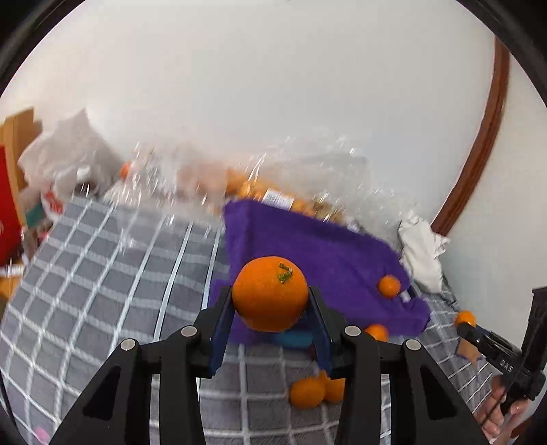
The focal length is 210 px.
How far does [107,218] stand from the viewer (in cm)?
23.2

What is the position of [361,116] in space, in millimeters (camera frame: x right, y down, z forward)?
(220, -294, 415)

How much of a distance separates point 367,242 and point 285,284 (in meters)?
0.367

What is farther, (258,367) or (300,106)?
(300,106)

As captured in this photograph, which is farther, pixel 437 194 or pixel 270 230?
pixel 437 194

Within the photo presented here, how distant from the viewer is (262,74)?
1.140 feet

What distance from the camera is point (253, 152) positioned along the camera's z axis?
42.3cm

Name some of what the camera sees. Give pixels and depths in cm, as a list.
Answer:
- checked bedspread (102, 274): 18.1 cm
- white wall (273, 85): 36.5 cm

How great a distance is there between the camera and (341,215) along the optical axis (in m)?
0.438

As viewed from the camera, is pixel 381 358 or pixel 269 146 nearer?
pixel 381 358

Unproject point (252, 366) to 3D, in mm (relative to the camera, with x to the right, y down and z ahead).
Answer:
(-17, 125, 178)

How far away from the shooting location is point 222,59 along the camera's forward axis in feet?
1.039

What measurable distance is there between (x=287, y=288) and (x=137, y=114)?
0.515m

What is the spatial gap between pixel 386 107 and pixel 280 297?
1.797 ft

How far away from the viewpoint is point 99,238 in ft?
0.685

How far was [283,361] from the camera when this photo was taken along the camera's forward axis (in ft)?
0.630

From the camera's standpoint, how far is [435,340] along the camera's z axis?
0.892 ft

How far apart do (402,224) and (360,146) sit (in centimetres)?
24.8
